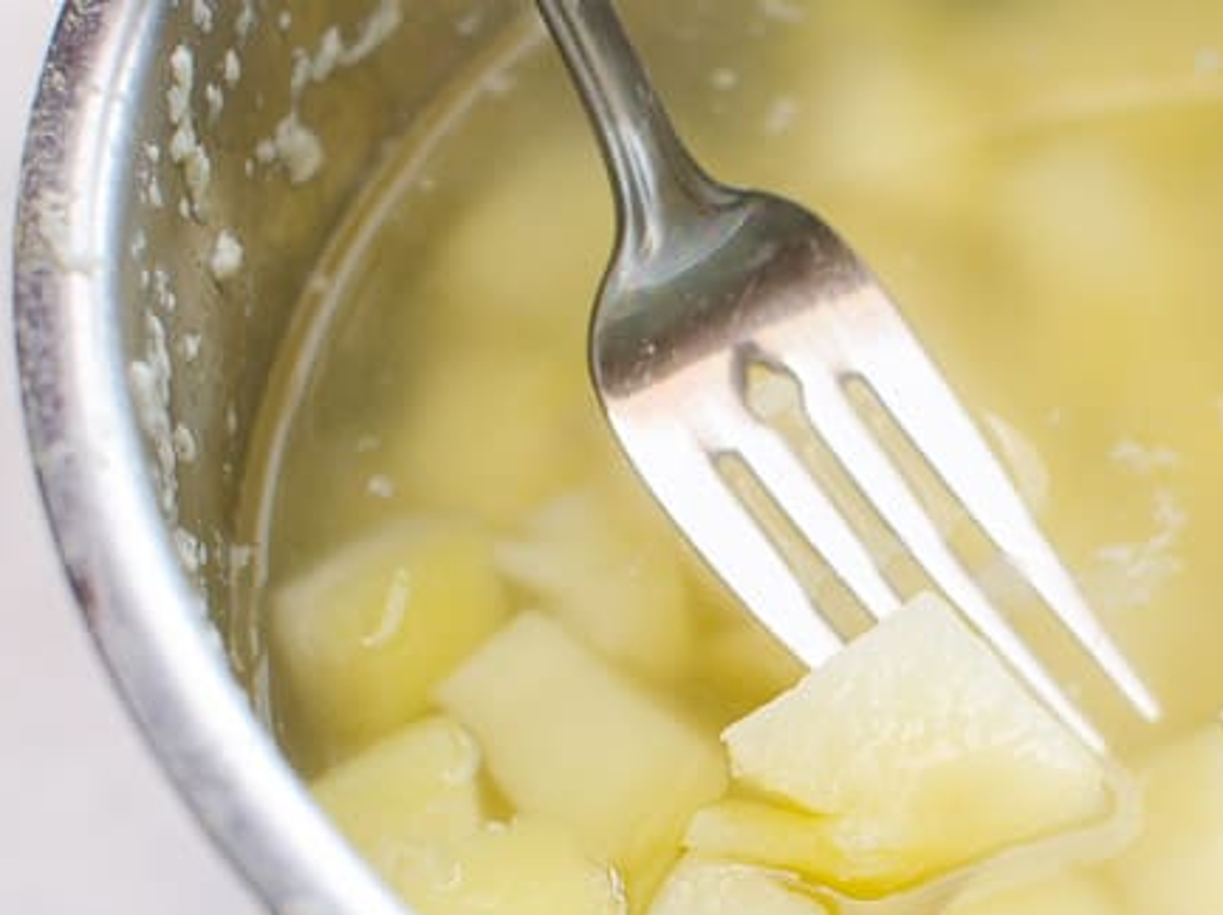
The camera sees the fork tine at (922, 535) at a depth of 29.2 centimeters.
